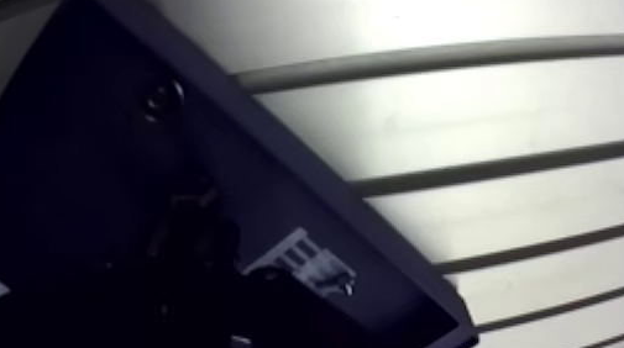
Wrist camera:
I want to know how far the surface at (308, 3) is from the surface at (398, 251). -> About 0.097m
Roughly how far is the surface at (433, 194) from the surface at (368, 103) in the actual scene? -> About 0.050m
How far off is the surface at (433, 194) from whoever took this picture? -> About 0.192m
